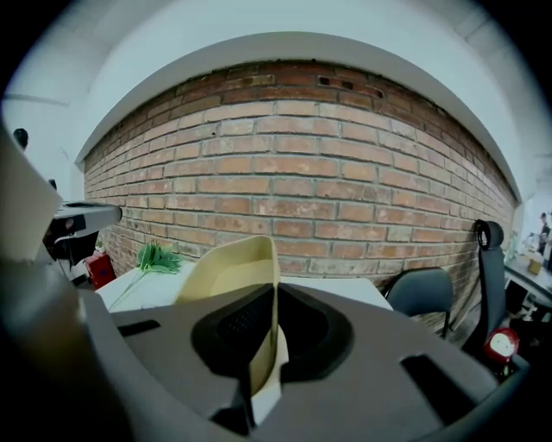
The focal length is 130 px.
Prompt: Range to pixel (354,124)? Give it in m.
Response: I'd estimate 0.288m.

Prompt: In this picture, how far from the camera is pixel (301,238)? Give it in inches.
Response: Looks like 14.5in.

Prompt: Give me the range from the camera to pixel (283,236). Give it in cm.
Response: 37.2cm.

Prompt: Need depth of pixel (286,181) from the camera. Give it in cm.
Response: Estimated at 34.2cm.

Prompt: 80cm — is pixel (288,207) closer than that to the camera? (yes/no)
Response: yes

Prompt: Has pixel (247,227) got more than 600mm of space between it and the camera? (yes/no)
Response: no

